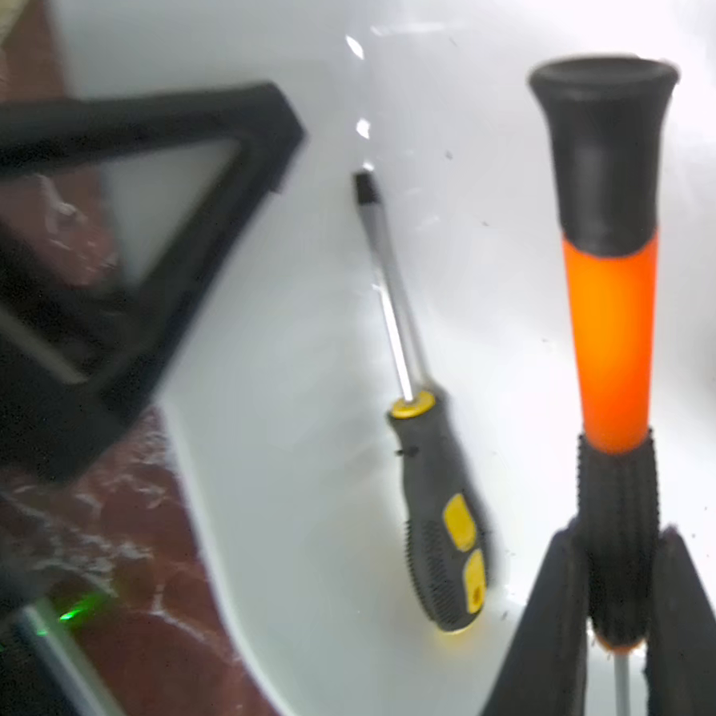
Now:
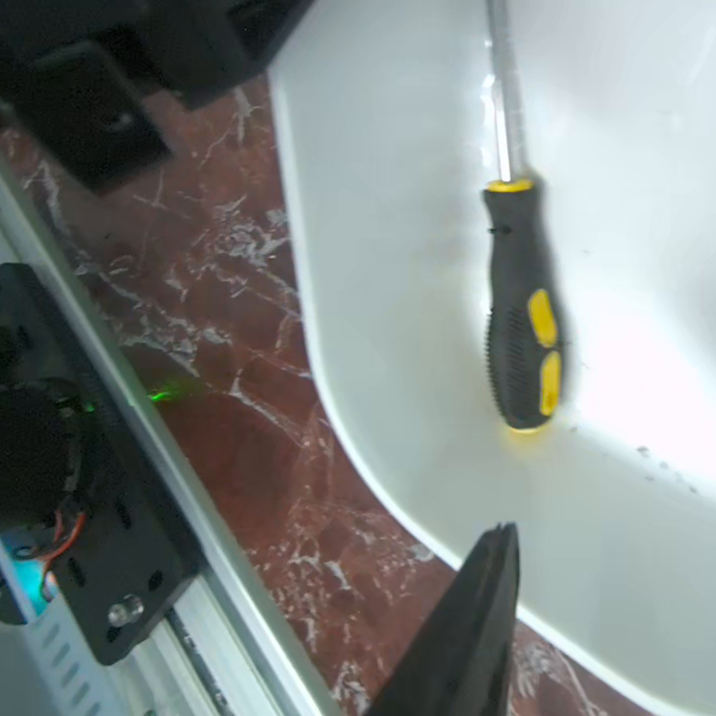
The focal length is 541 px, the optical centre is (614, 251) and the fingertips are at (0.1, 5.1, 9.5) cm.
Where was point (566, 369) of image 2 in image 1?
[491, 559]
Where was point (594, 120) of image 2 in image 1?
[485, 331]
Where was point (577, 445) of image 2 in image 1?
[508, 630]
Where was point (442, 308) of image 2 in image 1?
[364, 516]
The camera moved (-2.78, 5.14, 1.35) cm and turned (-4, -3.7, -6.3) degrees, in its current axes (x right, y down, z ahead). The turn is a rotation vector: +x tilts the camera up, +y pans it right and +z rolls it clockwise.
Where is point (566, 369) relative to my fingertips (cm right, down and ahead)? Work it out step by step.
Match in image 1: (491, 559)
Lens distortion: small, but non-square pixels can throw off triangulation
Depth ≈ 19.5 cm
Right of the camera ≈ -1.7 cm
Down from the camera ≈ 4.0 cm
From the fingertips = (right, down, depth) - fingertips = (-1.7, 4.0, 19.5) - (0.1, 5.1, 9.5) = (-1.8, -1.1, 10.0) cm
If I closed now, would that point be between the fingertips? no
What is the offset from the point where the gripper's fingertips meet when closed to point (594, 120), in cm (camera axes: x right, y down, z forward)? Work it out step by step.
Match in image 1: (485, 331)
Lens distortion: small, but non-square pixels can throw off triangulation
Depth ≈ 17.0 cm
Right of the camera ≈ -0.6 cm
Down from the camera ≈ -3.8 cm
From the fingertips = (right, down, depth) - fingertips = (-0.6, -3.8, 17.0) - (0.1, 5.1, 9.5) = (-0.7, -8.9, 7.5) cm
If I closed now, would that point be between the fingertips? no
